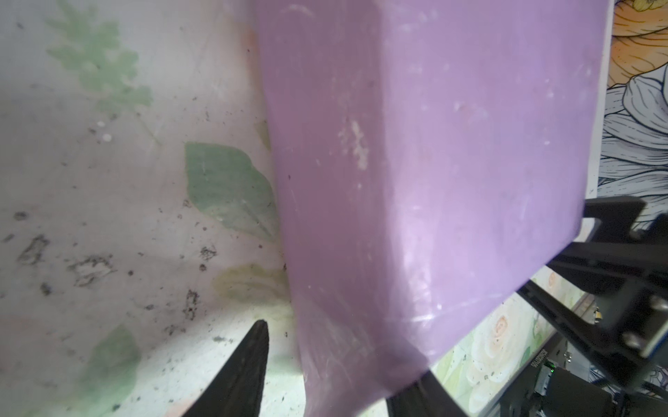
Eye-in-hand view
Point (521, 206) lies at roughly 7.4 centimeters from the camera.
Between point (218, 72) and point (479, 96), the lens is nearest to point (479, 96).
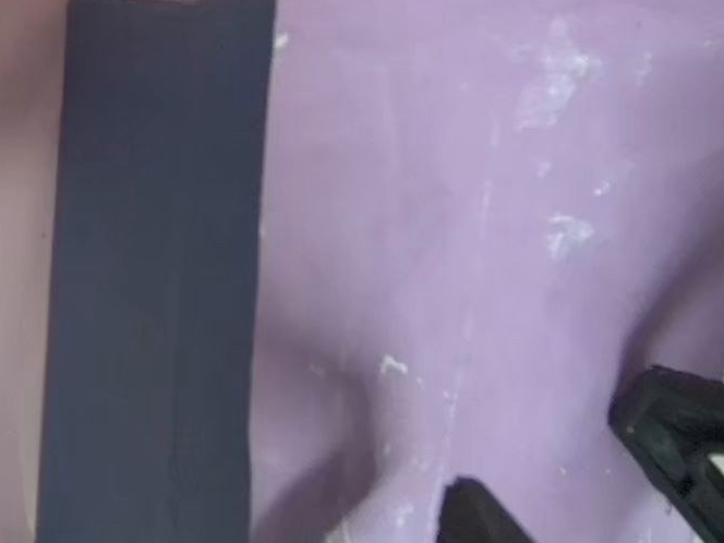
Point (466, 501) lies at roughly 10.0 centimeters from the camera.
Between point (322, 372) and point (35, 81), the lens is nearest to point (322, 372).
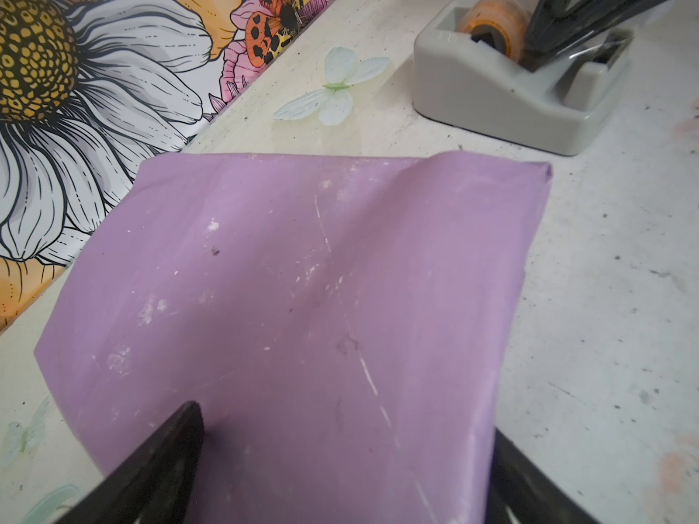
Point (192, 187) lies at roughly 14.9 centimeters from the camera.
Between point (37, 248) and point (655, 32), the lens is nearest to point (655, 32).
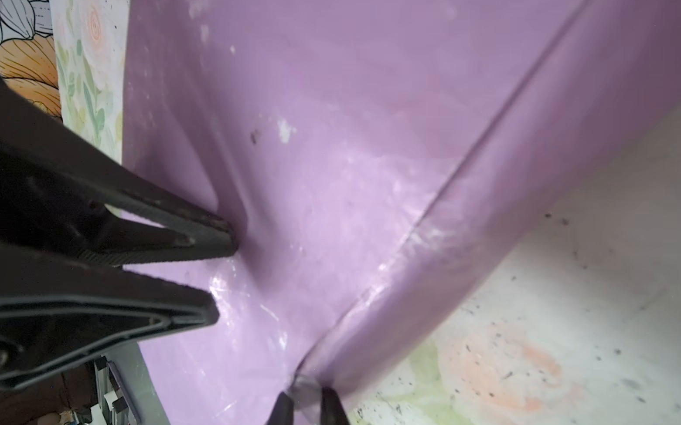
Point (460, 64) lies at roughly 4.9 centimeters from the camera.
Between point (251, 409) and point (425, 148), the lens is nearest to point (425, 148).
